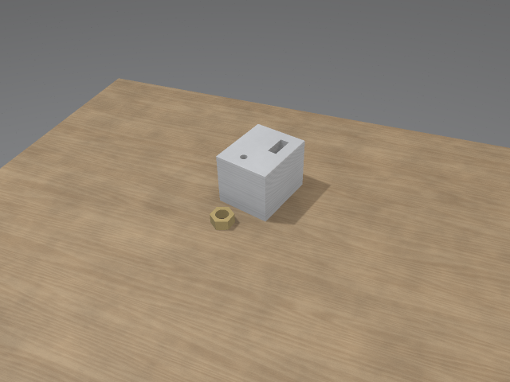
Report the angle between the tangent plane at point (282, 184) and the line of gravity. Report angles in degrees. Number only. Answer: 0
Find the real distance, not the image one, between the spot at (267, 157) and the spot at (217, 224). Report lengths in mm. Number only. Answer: 99
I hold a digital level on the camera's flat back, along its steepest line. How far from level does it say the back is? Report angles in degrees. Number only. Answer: 50
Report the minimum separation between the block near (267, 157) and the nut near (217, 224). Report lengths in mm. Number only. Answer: 15
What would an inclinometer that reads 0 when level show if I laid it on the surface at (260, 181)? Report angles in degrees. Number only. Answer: 90
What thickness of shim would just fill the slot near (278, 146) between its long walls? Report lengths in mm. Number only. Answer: 12
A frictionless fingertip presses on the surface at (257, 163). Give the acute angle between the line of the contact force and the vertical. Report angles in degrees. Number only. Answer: 0
